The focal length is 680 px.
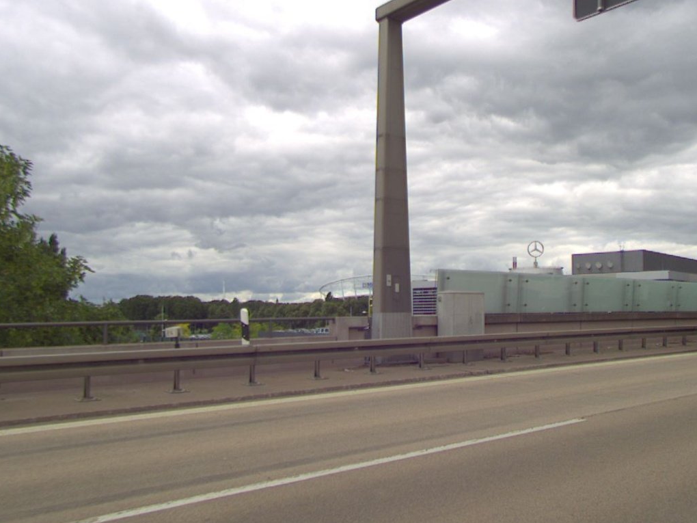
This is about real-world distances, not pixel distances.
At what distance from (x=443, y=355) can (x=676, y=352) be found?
740 cm

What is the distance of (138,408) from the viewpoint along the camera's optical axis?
347 inches

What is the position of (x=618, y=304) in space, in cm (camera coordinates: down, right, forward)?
(126, 822, 2041)

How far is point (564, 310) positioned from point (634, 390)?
7848mm

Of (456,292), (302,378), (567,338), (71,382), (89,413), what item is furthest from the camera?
(567,338)

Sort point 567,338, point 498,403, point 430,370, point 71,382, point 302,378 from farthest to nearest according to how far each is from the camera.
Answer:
point 567,338
point 430,370
point 302,378
point 71,382
point 498,403

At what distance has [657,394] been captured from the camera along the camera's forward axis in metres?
10.3

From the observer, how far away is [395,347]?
1264cm

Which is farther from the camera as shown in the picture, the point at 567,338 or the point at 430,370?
the point at 567,338

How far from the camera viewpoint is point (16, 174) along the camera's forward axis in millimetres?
10272

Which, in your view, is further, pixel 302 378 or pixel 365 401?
pixel 302 378

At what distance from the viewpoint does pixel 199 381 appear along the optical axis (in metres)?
10.9

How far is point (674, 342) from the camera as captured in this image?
20.7 meters

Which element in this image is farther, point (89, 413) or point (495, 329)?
point (495, 329)

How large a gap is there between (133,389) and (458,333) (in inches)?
258

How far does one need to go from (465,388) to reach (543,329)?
775 centimetres

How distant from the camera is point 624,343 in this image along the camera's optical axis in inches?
735

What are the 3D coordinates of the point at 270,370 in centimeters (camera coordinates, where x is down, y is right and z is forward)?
(191, -142, 1238)

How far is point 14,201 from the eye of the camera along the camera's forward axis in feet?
34.2

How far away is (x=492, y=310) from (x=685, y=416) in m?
8.31

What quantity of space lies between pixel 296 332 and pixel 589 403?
5662 mm

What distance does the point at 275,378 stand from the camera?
11.4 metres

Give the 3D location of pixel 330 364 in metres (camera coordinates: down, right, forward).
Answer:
(1.95, -0.35, 13.27)
